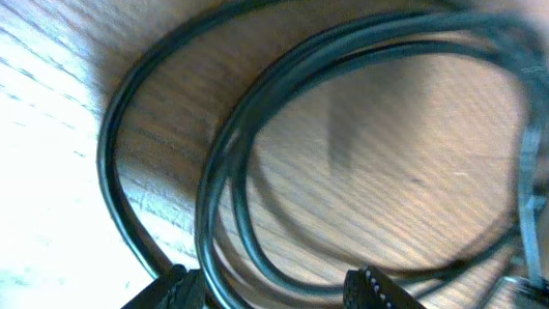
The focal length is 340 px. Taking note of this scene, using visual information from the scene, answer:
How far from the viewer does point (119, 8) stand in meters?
0.088

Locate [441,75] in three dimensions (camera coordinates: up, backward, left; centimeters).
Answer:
(3.0, -12.6, -6.3)

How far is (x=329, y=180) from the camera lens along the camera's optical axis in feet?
0.419

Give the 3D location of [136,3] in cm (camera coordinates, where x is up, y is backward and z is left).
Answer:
(3.9, -8.9, 3.6)

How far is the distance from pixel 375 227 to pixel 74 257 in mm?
115

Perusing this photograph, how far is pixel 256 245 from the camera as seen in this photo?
0.418 feet

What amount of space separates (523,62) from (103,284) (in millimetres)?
182

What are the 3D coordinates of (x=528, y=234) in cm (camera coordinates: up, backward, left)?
(-4.4, -18.2, -14.0)

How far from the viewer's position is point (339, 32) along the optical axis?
108 mm

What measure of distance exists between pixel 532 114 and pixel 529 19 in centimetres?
4.3

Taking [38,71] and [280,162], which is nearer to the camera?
[38,71]

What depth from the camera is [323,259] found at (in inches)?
5.58

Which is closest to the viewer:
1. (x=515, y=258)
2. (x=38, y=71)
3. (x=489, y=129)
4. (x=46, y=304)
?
(x=38, y=71)

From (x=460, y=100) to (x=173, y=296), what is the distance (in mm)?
125

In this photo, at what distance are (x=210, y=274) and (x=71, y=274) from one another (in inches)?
1.82

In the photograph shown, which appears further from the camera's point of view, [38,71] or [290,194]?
[290,194]

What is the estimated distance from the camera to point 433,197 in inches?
5.84

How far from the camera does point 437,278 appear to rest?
0.171 metres

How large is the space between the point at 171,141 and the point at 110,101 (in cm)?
2.0

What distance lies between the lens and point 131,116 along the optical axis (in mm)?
98

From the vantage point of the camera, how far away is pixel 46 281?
0.353 ft

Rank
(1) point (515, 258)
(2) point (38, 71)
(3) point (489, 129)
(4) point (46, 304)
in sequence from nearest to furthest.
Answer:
(2) point (38, 71) → (4) point (46, 304) → (3) point (489, 129) → (1) point (515, 258)

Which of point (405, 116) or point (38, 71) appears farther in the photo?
point (405, 116)
